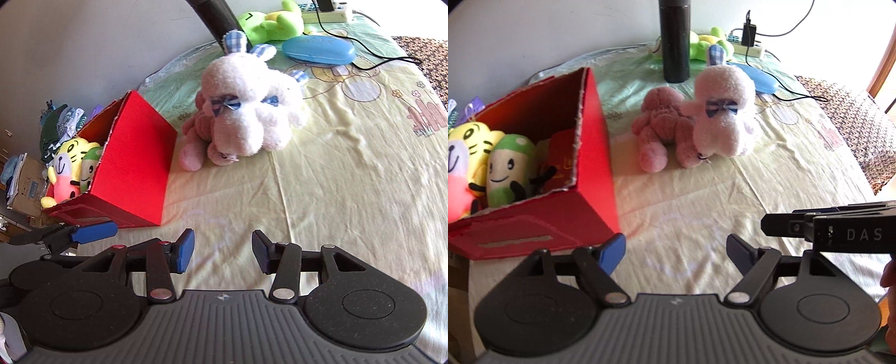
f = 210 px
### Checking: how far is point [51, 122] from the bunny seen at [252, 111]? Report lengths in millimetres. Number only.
918

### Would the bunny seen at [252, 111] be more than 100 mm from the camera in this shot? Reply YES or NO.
YES

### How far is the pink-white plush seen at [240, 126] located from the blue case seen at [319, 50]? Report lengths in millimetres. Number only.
232

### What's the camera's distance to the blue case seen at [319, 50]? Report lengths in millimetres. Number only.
286

